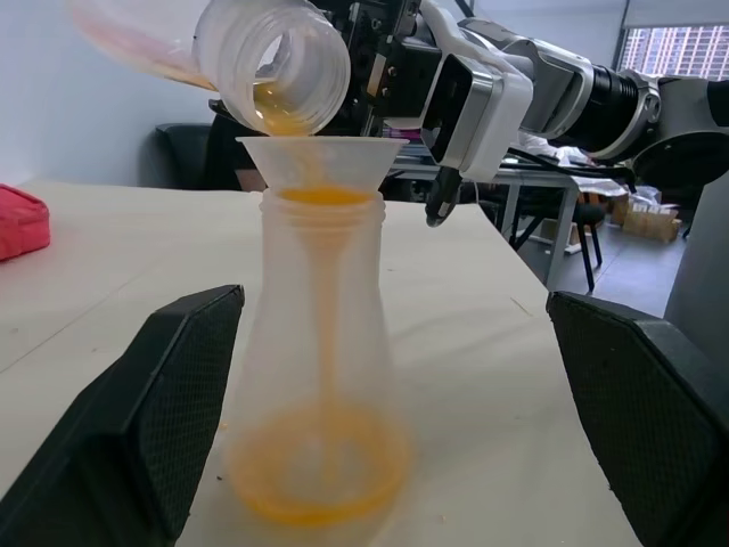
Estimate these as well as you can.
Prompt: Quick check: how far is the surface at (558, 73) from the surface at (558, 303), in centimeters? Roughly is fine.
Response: roughly 24 cm

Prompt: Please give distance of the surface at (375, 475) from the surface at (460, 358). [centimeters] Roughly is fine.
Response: roughly 13 cm

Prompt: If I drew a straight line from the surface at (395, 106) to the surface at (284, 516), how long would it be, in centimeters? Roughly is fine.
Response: roughly 18 cm

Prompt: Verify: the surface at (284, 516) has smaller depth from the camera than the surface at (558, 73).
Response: yep

